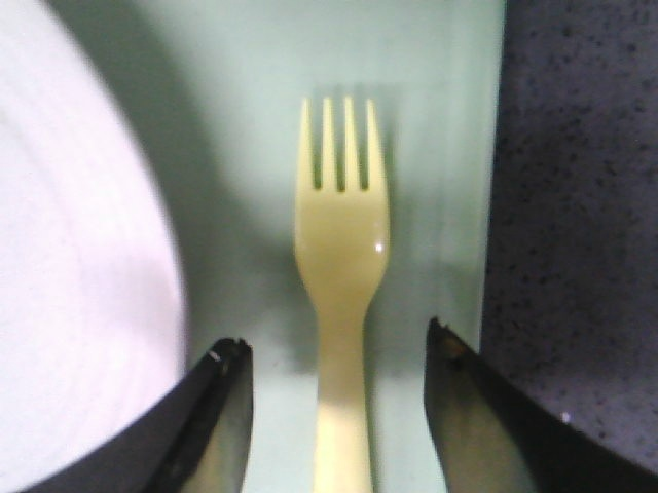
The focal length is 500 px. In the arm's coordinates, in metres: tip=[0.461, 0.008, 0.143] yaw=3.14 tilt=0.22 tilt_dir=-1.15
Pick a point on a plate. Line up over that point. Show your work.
Plate: at (72, 267)
Spot straight below the gripper: (346, 334)
Offset right in the image ≈ -0.078 m
Offset up in the image ≈ 0.020 m
Image right, in the arm's axes = (cos(yaw), sin(yaw)) = (cos(3.14), sin(3.14)) = (-1.000, 0.002)
Image up, in the arm's axes = (-sin(yaw), cos(yaw)) = (-0.002, -1.000)
Move = offset right · image right + offset up · image up = -0.078 · (-1.000, 0.002) + 0.020 · (-0.002, -1.000) = (0.078, -0.020) m
Goal = tip + move = (0.461, 0.008) + (0.078, -0.020) = (0.539, -0.012) m
Distance to move = √(0.078² + (-0.020)²) = 0.081 m
Already lined up (within 0.02 m)? 0.081 ≥ 0.02, so no
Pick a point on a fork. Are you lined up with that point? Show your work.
Fork: at (340, 308)
Spot straight below the gripper: (346, 334)
Offset right in the image ≈ -0.001 m
Offset up in the image ≈ 0.008 m
Image right, in the arm's axes = (cos(yaw), sin(yaw)) = (cos(3.14), sin(3.14)) = (-1.000, 0.002)
Image up, in the arm's axes = (-sin(yaw), cos(yaw)) = (-0.002, -1.000)
Move = offset right · image right + offset up · image up = -0.001 · (-1.000, 0.002) + 0.008 · (-0.002, -1.000) = (0.001, -0.008) m
Goal = tip + move = (0.461, 0.008) + (0.001, -0.008) = (0.462, 0.000) m
Distance to move = √(0.001² + (-0.008)²) = 0.008 m
Lined up (within 0.02 m)? 0.008 < 0.02, so yes
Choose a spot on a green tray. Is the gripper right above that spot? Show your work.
Green tray: at (432, 154)
Spot straight below the gripper: (346, 334)
Offset right in the image ≈ 0.024 m
Offset up in the image ≈ 0.049 m
Image right, in the arm's axes = (cos(yaw), sin(yaw)) = (cos(3.14), sin(3.14)) = (-1.000, 0.002)
Image up, in the arm's axes = (-sin(yaw), cos(yaw)) = (-0.002, -1.000)
Move = offset right · image right + offset up · image up = 0.024 · (-1.000, 0.002) + 0.049 · (-0.002, -1.000) = (-0.024, -0.049) m
Goal = tip + move = (0.461, 0.008) + (-0.024, -0.049) = (0.437, -0.041) m
Distance to move = √((-0.024)² + (-0.049)²) = 0.055 m
Lined up (within 0.02 m)? 0.055 ≥ 0.02, so no
